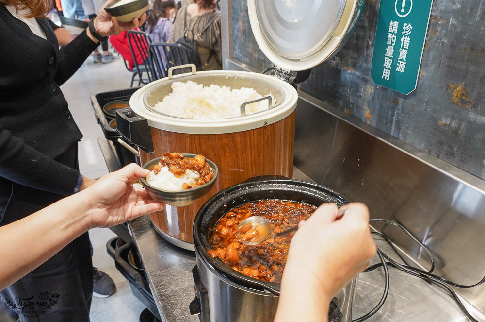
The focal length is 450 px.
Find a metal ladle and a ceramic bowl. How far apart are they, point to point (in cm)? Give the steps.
Metal ladle: at (264, 229), depth ≈ 81.2 cm
Ceramic bowl: at (179, 194), depth ≈ 78.3 cm
Difference in the image plane ≈ 16.3 cm
Depth difference = 81.2 - 78.3 = 2.9 cm
Distance = √(difference in the image plane² + depth difference²) = √(16.3² + 2.9²) = 16.6 cm
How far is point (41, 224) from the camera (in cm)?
79.8
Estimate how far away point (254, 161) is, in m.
0.959
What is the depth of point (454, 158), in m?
0.931
